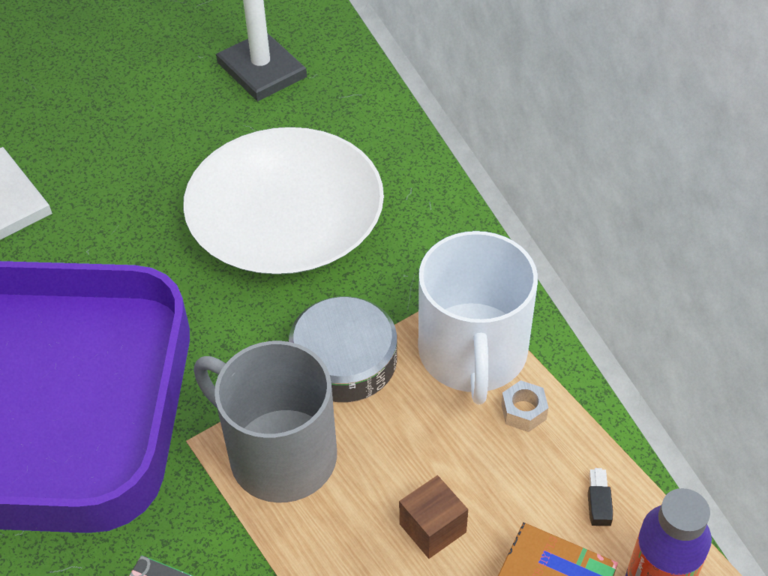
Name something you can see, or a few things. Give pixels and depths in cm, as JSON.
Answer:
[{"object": "can", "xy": [349, 344], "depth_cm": 91.7}, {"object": "bottle", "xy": [673, 537], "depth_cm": 74.1}]

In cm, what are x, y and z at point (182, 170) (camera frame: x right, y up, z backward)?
(-18.6, 10.8, -109.0)

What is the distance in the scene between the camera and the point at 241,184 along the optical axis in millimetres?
1065

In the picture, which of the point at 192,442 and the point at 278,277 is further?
the point at 278,277

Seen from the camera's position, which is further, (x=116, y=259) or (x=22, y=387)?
(x=116, y=259)

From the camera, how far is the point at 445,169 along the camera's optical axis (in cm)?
108.6

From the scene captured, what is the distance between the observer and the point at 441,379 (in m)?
0.932

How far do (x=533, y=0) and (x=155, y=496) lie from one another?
3.288ft

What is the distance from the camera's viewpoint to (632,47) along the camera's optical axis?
1.416m

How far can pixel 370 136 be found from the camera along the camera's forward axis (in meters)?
1.114

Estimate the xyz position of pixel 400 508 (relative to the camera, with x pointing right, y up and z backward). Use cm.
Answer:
(1.1, -15.6, -83.7)

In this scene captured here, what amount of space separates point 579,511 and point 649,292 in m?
0.770

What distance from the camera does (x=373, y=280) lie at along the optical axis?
1.004 metres

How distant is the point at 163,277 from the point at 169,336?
4.9cm

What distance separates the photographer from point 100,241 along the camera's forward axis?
3.399 feet

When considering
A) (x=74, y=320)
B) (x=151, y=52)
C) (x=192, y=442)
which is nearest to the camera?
(x=192, y=442)

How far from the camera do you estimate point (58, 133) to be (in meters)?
1.124

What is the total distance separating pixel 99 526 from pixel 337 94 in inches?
19.50
